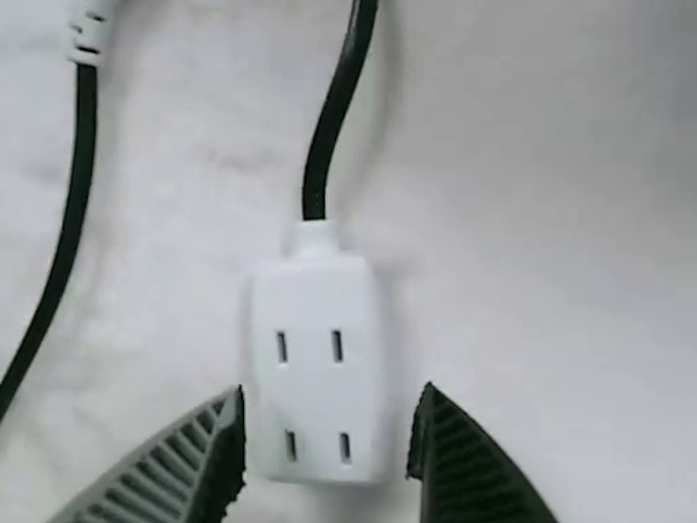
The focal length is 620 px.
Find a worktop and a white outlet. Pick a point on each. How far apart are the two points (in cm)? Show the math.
Worktop: at (554, 172), depth: about 12.7 cm
White outlet: at (316, 365), depth: about 14.6 cm
Offset in the image plane: about 6.3 cm
Depth offset = 14.6 - 12.7 = 1.9 cm
Straight-line distance = sqrt(offset in the image plane^2 + depth offset^2) = sqrt(6.3^2 + 1.9^2) = 6.6 cm
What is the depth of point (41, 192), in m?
0.165
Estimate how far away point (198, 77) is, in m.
0.147
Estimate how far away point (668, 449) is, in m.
0.128
